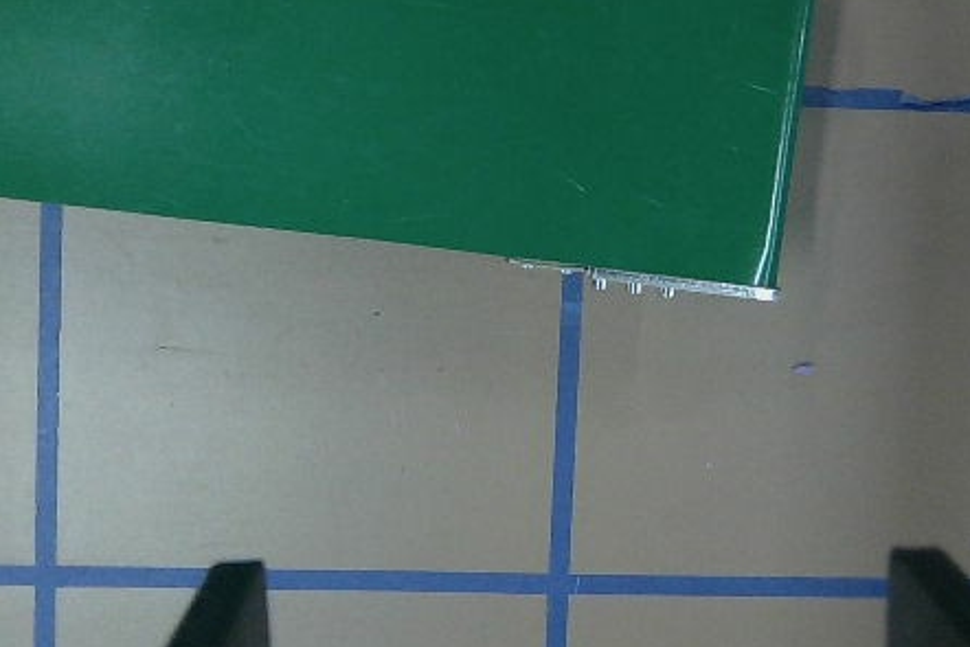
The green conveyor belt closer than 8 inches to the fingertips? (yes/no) no
